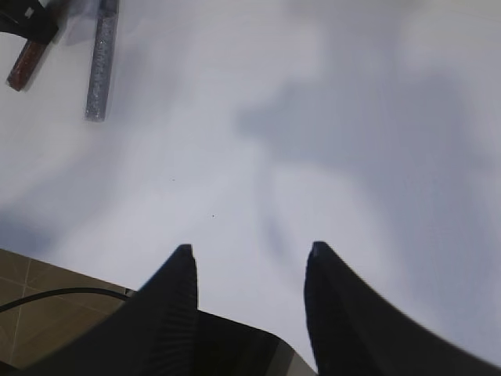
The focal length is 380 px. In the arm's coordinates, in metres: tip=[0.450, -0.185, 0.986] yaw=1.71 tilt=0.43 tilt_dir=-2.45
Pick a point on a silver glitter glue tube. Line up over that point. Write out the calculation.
Silver glitter glue tube: at (99, 80)
Going straight down, the gripper lands at: (300, 187)
Error right in the picture ≈ -0.183 m
Error up in the picture ≈ 0.094 m
Picture right, in the arm's axes = (cos(yaw), sin(yaw)) = (cos(1.71), sin(1.71)) = (-0.139, 0.990)
Picture up, in the arm's axes = (-sin(yaw), cos(yaw)) = (-0.990, -0.139)
Move = error right × picture right + error up × picture up = -0.183 × (-0.139, 0.990) + 0.094 × (-0.990, -0.139) = (-0.068, -0.194) m
Target = tip + move = (0.450, -0.185) + (-0.068, -0.194) = (0.382, -0.379) m
Distance to move = √((-0.068)² + (-0.194)²) = 0.206 m
Lined up before moving (within 0.02 m)? 0.206 ≥ 0.02, so no
